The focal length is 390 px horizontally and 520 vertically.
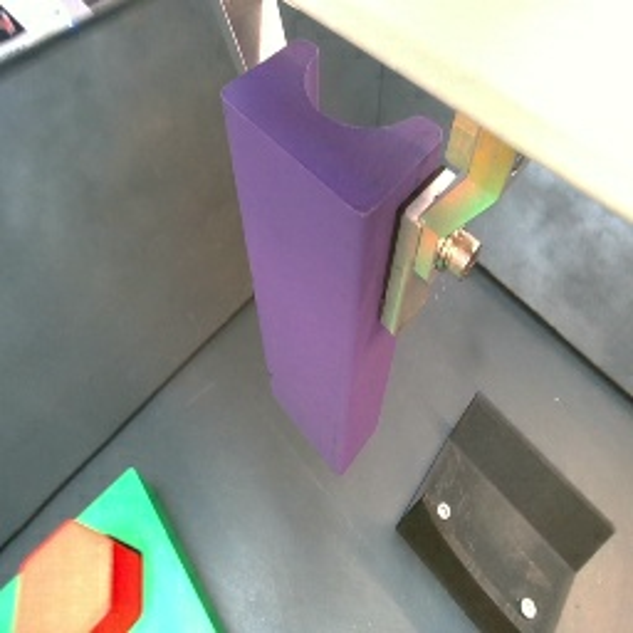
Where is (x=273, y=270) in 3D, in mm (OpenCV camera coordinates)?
(-15, -15, 164)

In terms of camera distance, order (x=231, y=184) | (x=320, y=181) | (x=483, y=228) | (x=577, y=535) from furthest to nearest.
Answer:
(x=483, y=228) > (x=231, y=184) > (x=577, y=535) > (x=320, y=181)

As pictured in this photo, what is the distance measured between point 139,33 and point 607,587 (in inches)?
19.74

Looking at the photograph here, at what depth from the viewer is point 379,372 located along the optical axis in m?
0.191

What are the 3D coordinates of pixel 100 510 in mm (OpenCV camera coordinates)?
(-143, 99, 263)

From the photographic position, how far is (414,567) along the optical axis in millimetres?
304

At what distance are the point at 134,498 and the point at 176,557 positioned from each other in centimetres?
4.4

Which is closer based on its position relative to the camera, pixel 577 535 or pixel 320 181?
pixel 320 181

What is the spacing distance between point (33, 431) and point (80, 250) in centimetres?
11.0

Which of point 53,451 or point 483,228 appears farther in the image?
point 483,228

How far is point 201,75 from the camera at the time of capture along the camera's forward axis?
342 millimetres

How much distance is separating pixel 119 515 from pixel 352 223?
0.791ft

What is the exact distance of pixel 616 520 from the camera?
326mm

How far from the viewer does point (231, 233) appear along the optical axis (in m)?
0.372

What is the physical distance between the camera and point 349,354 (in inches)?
5.97

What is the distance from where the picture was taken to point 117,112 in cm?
30.8

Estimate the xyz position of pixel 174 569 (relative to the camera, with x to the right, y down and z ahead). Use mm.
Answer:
(-88, 123, 251)

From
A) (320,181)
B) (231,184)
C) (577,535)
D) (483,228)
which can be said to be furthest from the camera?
(483,228)

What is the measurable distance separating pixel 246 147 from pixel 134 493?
216 mm

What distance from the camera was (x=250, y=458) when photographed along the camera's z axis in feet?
1.092

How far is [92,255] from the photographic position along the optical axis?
307 mm

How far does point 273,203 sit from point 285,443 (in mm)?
232

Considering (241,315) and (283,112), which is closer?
(283,112)
